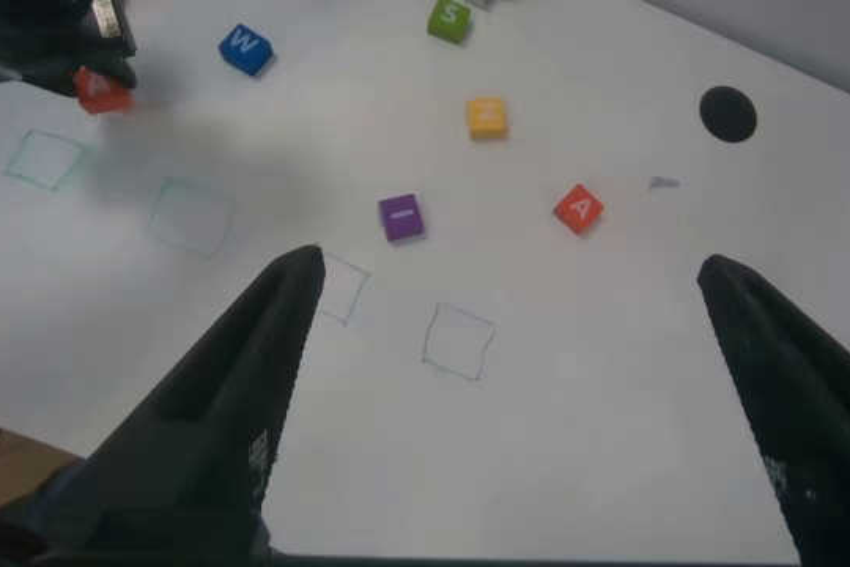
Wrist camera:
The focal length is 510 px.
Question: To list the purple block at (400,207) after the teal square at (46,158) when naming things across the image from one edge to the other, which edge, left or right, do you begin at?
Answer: left

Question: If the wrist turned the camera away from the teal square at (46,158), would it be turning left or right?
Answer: right

